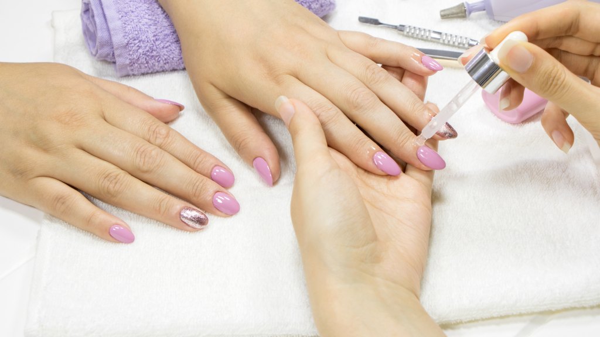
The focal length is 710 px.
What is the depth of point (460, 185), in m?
0.497
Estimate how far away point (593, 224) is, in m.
0.474
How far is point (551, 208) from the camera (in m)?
0.481
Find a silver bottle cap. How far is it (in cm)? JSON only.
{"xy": [486, 72], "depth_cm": 40.7}
